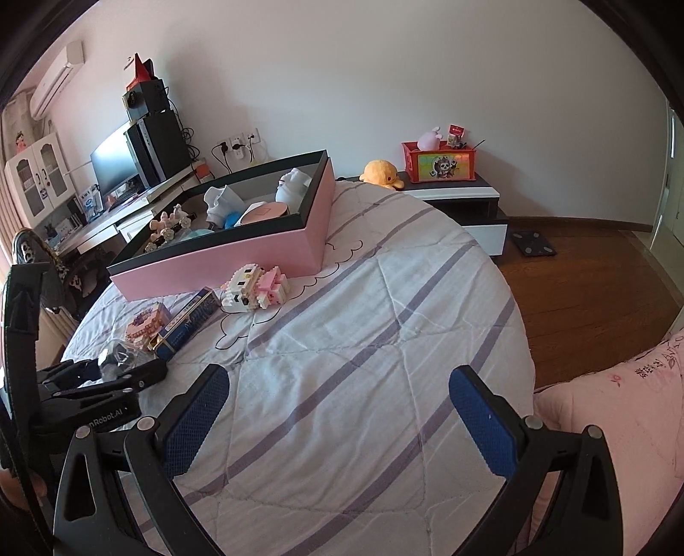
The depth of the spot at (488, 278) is 179 mm.
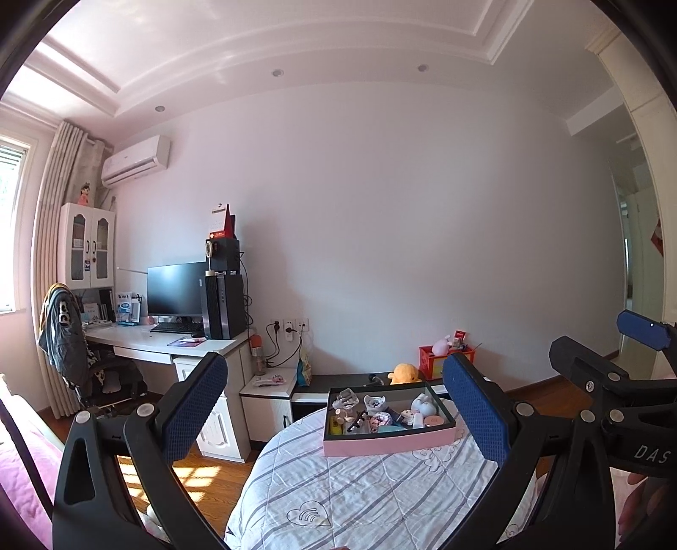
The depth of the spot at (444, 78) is 1459 mm.
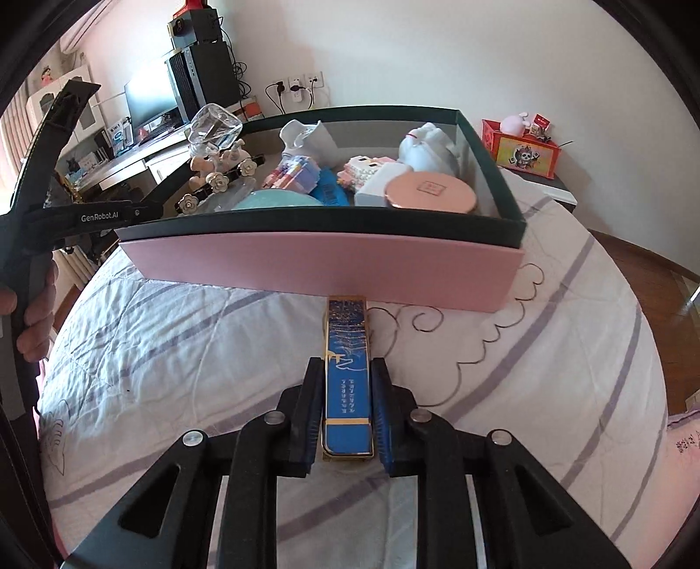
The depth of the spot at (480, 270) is 110 mm.
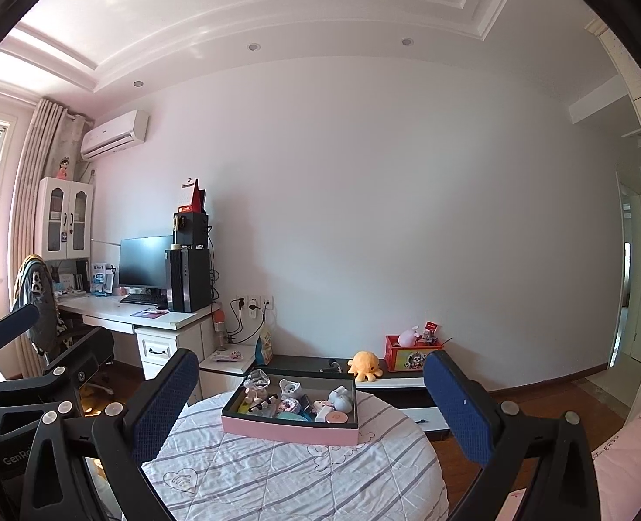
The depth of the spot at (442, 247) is 1592 mm.
